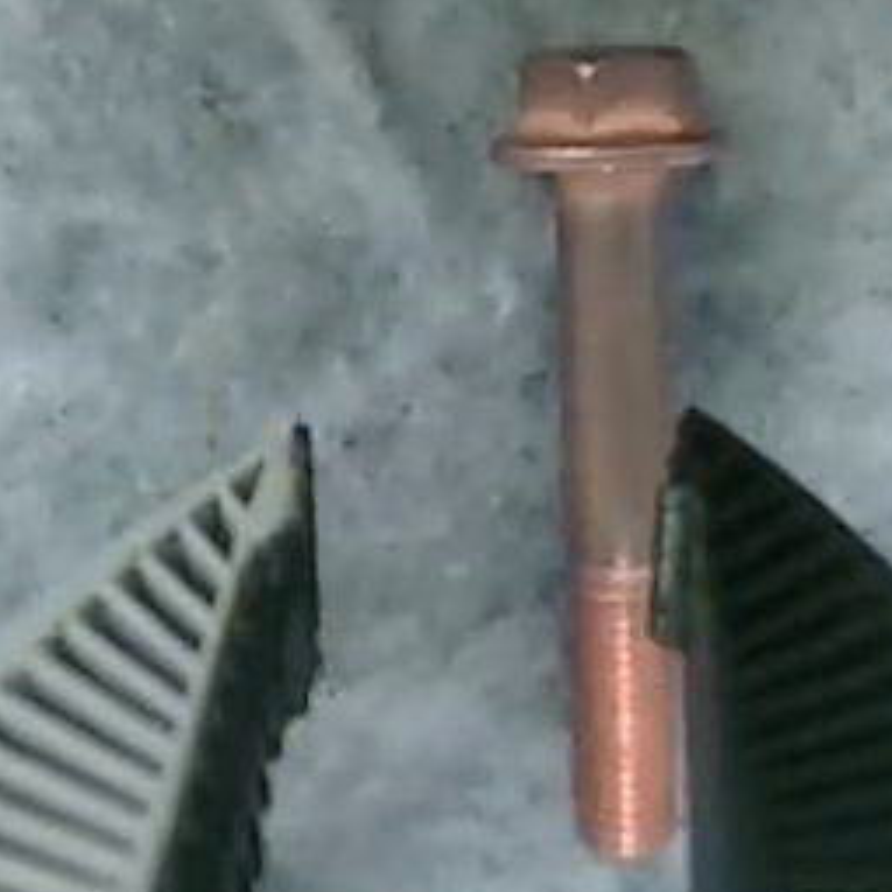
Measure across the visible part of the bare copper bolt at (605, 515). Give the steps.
Actual size ≈ 7.4 cm
Opposite edges: (605, 47), (605, 858)
Size in pixels = 858 − 47 = 811 px
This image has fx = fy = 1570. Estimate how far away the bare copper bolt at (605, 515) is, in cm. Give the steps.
Distance from the camera = focal length × actual size ÷ size in pixels = 1570 × 7.4 ÷ 811 = 14.3 cm
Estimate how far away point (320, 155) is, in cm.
14.4
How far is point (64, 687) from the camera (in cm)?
10.1
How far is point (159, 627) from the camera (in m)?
0.107
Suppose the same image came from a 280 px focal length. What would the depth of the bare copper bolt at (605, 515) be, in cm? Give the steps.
Distance from the camera = focal length × actual size ÷ size in pixels = 280 × 7.4 ÷ 811 = 2.6 cm
